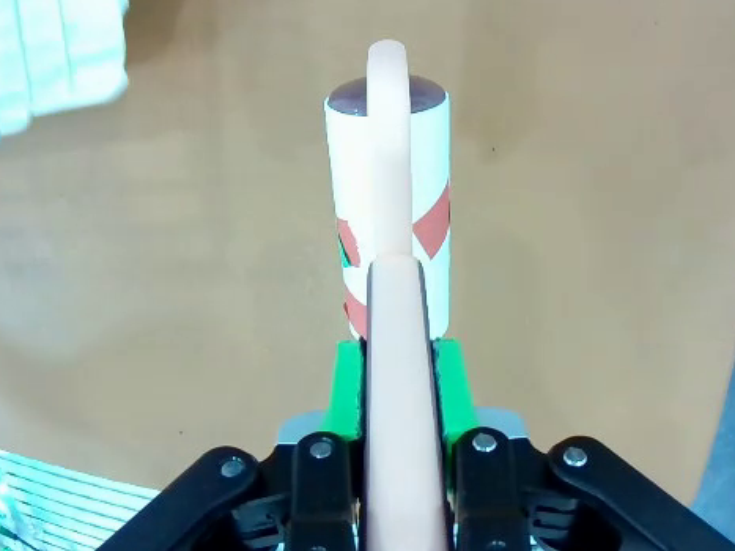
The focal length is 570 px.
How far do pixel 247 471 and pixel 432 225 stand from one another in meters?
0.116

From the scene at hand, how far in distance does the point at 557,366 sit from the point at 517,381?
0.111 feet

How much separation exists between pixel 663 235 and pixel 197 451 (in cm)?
43.7

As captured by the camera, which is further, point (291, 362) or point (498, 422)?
point (291, 362)

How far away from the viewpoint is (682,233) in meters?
0.362

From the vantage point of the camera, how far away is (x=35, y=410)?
0.534 metres

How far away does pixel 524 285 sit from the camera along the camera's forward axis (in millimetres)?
395

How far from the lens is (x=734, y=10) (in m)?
0.298

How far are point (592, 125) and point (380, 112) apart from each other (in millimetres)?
235

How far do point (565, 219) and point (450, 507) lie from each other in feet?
0.997

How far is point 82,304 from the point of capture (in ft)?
1.538

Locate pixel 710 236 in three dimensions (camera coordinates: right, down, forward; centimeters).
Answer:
(24.6, -2.6, 35.9)

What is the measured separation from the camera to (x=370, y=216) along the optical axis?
187 mm

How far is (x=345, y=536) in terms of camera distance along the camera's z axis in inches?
3.55

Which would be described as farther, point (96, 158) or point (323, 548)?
point (96, 158)

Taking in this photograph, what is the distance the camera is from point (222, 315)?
0.445m

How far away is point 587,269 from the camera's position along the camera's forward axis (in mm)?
383

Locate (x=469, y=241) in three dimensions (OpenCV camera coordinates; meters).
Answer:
(0.070, -0.023, 0.390)

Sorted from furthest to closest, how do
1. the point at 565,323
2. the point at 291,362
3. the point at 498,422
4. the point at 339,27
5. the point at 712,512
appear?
the point at 712,512 > the point at 291,362 > the point at 565,323 > the point at 339,27 > the point at 498,422

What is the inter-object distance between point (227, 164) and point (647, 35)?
305 mm

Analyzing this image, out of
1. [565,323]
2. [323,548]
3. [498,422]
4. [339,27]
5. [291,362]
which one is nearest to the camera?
[323,548]

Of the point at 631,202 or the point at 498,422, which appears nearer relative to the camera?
the point at 498,422

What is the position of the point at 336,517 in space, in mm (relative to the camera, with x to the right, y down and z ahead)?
(-6, 42, 94)
